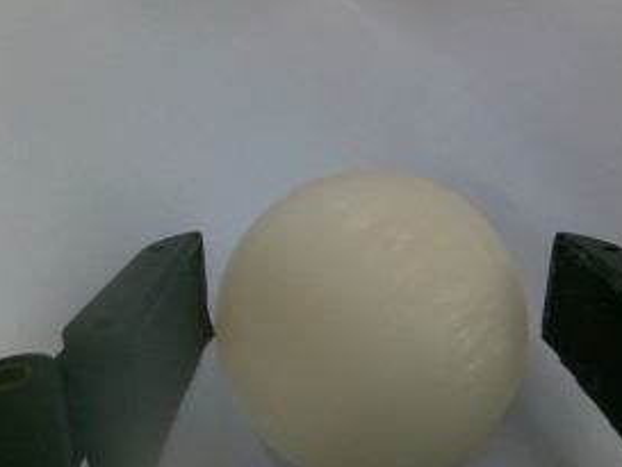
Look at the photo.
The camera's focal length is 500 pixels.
What is the Euclidean distance between the spot at <577, 422> and the ball at <374, 324>?
7.6 cm

Can you tell me whether the spot at <395, 146> or the spot at <616, 415> is closer to the camera?
the spot at <616, 415>

What's the range from the camera to the ball at <374, 324>?
8.0 cm

Measure the spot at <513, 242> to the spot at <329, 358>, straight line.
7.6 cm

Compared with the spot at <577, 422>, is the spot at <329, 358> farther from the camera?
no

quick q: the spot at <78, 333> farther from cam than the spot at <513, 242>?
no

